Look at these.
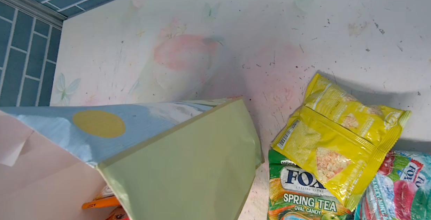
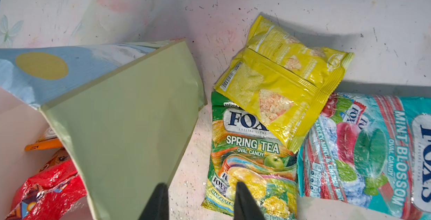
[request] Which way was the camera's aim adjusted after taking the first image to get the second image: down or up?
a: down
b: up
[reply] a
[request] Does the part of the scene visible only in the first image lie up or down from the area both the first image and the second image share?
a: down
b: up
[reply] b
